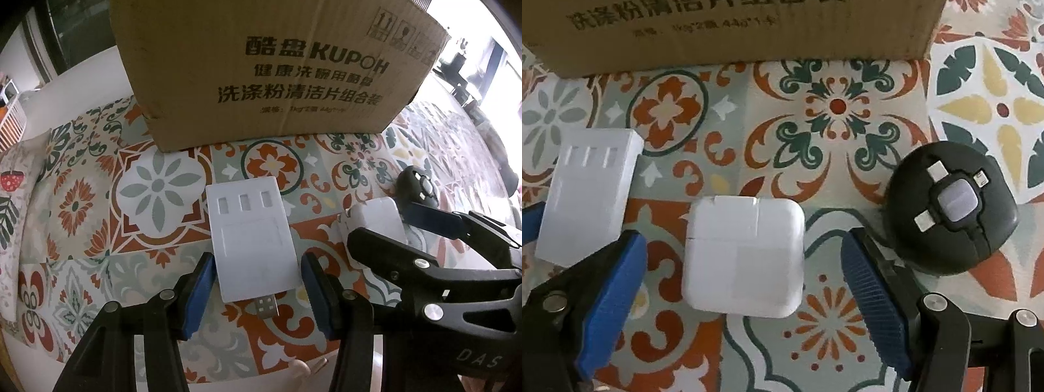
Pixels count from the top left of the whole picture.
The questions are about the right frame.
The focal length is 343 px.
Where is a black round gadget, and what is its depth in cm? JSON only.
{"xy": [954, 209], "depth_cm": 10.6}
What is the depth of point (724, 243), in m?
0.119
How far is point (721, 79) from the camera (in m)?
0.184
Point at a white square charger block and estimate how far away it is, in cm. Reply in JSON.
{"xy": [743, 257], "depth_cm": 11.6}
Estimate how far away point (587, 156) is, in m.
0.166
